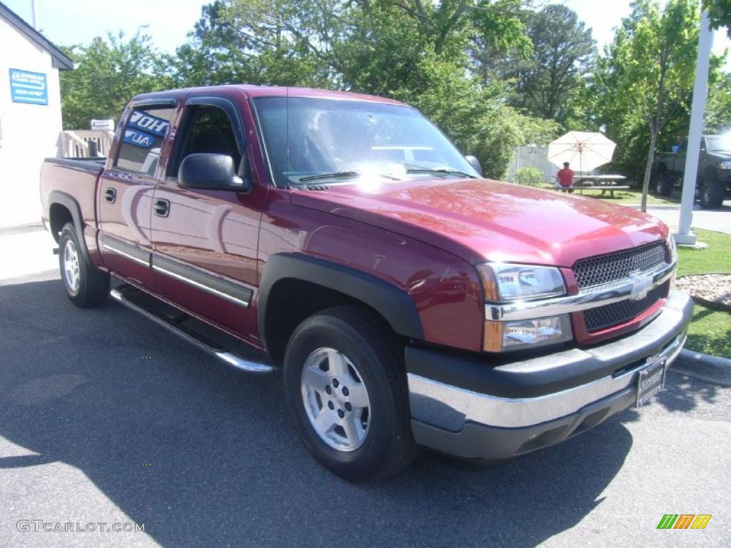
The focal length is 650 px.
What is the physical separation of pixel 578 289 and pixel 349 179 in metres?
1.52

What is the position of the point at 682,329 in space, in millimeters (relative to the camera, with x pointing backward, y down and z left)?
(-3455, 296, -1693)

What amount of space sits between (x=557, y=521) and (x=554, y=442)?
45 centimetres

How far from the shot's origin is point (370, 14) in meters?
20.1

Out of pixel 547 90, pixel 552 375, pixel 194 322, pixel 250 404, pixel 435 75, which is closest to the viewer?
pixel 552 375

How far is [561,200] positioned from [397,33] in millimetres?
16714

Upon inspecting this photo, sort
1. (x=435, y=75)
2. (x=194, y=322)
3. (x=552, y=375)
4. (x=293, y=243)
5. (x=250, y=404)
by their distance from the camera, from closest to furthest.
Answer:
1. (x=552, y=375)
2. (x=293, y=243)
3. (x=250, y=404)
4. (x=194, y=322)
5. (x=435, y=75)

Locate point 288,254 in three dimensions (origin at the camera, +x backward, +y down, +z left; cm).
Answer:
(-330, -10, 39)

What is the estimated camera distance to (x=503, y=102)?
18.8m

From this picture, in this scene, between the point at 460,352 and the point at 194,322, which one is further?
the point at 194,322

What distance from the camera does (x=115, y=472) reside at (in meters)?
3.29

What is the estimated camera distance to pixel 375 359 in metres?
2.87

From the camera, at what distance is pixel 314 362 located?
330 centimetres

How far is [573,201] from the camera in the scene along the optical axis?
12.5 ft

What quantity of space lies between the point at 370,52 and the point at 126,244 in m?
15.8

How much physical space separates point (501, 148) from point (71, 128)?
781 inches

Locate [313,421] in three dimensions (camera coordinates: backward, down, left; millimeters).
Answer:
(-3348, 764, 272)

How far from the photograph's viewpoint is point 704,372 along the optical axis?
4.74 m

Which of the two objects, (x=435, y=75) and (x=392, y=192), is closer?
(x=392, y=192)

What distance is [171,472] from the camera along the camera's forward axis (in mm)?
3297

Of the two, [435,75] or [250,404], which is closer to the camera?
[250,404]

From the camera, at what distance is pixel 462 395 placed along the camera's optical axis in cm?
259

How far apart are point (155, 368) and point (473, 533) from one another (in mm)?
2790
